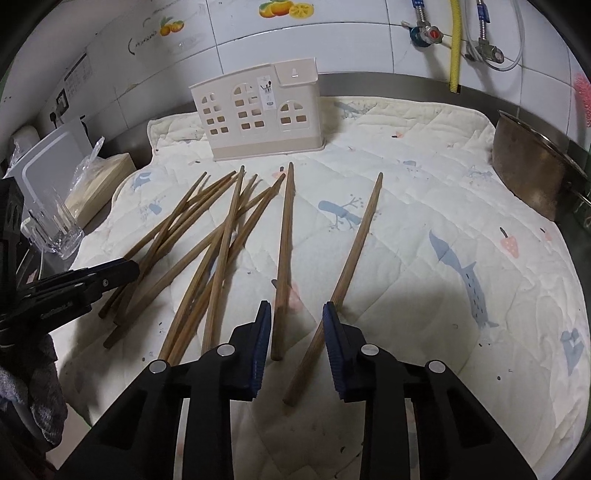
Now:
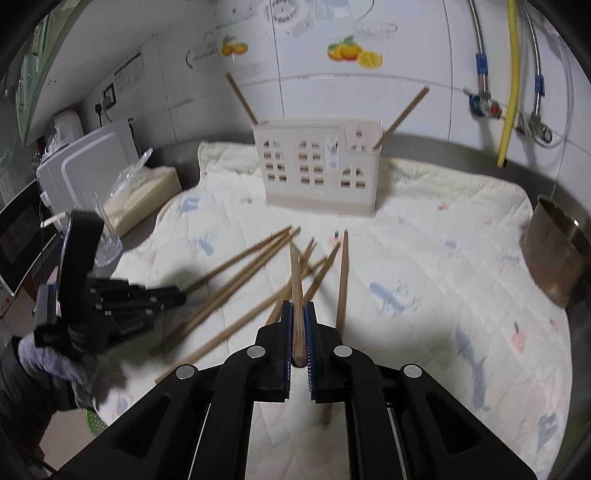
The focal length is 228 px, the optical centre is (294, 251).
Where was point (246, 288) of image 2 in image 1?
[189, 232]
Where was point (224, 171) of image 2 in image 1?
[174, 144]
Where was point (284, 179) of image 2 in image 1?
[226, 130]
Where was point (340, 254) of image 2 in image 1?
[284, 182]
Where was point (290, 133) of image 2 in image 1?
[224, 84]
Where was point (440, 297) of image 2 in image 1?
[403, 206]
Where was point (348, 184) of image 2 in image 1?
[288, 120]
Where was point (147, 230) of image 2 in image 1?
[105, 213]
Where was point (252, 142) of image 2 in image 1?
[196, 109]
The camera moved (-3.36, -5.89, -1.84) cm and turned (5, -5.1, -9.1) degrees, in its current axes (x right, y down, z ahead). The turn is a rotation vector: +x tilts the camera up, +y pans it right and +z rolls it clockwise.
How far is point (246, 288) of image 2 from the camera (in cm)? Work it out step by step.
Match in image 1: (189, 232)
Lens distortion: too large to triangulate
Depth ≈ 25.7 cm
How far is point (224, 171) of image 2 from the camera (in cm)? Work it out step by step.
Match in image 1: (174, 144)
Lens distortion: too large to triangulate
Depth ≈ 48.2 cm
